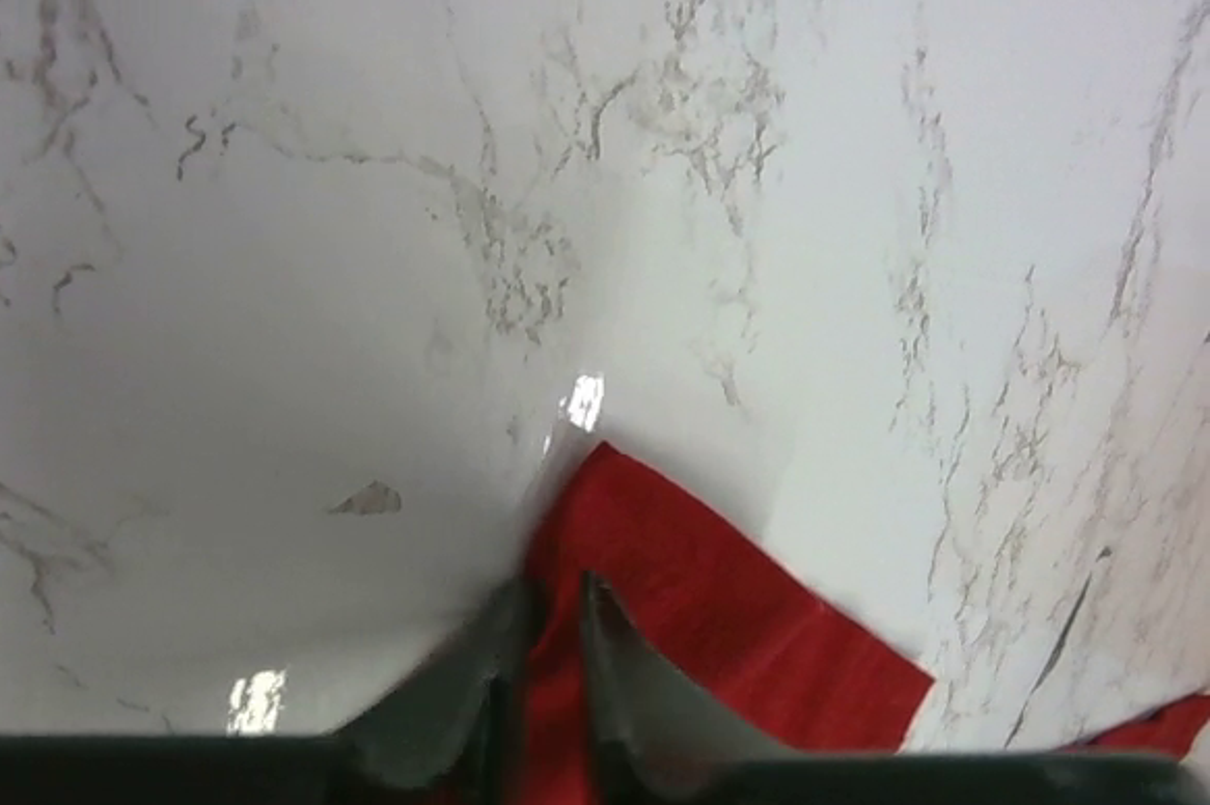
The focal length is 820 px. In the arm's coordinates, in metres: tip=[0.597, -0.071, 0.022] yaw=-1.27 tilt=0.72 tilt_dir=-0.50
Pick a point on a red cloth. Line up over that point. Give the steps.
Red cloth: pixel (783, 658)
Where the gripper would land: (537, 584)
Gap right in the picture ≈ 0.070 m
Gap up in the picture ≈ -0.043 m
Picture right, in the arm's axes = (cos(yaw), sin(yaw)) = (cos(-1.27), sin(-1.27)) = (0.296, -0.955)
Picture up, in the arm's axes = (-sin(yaw), cos(yaw)) = (0.955, 0.296)
Move = gap right × picture right + gap up × picture up = 0.070 × (0.296, -0.955) + (-0.043) × (0.955, 0.296) = (-0.020, -0.080) m
Goal = tip + move = (0.597, -0.071) + (-0.020, -0.080) = (0.577, -0.151) m
Distance to move = √((-0.020)² + (-0.080)²) = 0.082 m
Already lined up (within 0.02 m)? 0.082 ≥ 0.02, so no
